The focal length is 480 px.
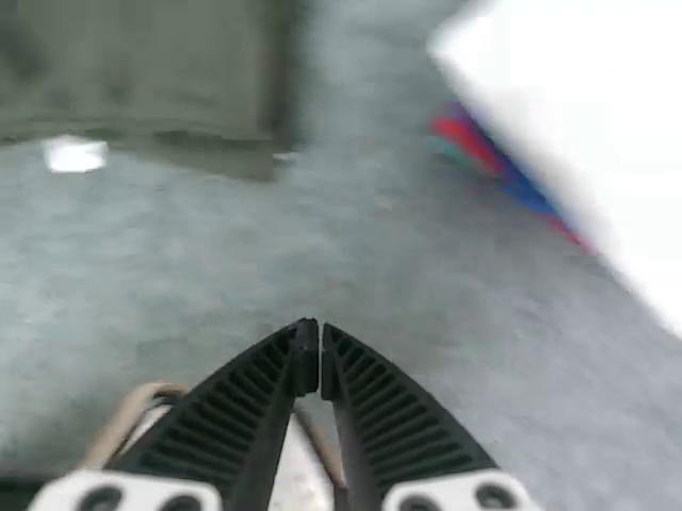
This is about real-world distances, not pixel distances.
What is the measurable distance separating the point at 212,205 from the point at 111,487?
0.159 metres

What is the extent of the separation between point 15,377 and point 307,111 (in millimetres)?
184

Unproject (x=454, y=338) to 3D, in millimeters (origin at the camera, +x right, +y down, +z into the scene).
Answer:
(52, 41, 241)

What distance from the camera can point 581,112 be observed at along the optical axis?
0.517 ft

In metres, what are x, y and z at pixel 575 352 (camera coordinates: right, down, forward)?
(0.116, 0.050, 0.249)

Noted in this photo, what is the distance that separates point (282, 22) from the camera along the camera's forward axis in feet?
0.672

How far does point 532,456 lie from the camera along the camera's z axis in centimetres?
26.0

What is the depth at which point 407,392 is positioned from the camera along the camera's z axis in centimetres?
10.1

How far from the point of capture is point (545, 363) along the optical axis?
0.816 ft

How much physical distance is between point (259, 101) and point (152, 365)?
0.133 metres

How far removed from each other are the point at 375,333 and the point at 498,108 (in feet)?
0.398

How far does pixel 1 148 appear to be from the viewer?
0.667ft

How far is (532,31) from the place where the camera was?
0.156m

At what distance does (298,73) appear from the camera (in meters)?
0.209

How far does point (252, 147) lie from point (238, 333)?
8.7 cm

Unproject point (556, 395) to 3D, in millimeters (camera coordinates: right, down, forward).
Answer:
(108, 73, 253)

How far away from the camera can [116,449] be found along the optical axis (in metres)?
0.237

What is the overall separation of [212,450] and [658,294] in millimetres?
165

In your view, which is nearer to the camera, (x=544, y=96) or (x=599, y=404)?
(x=544, y=96)

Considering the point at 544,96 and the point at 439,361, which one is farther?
the point at 439,361

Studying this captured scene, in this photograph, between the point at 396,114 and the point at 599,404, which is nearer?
the point at 396,114

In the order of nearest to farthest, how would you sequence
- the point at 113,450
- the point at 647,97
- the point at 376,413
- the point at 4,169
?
the point at 376,413, the point at 647,97, the point at 4,169, the point at 113,450

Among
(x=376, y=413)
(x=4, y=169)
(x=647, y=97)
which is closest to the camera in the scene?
(x=376, y=413)
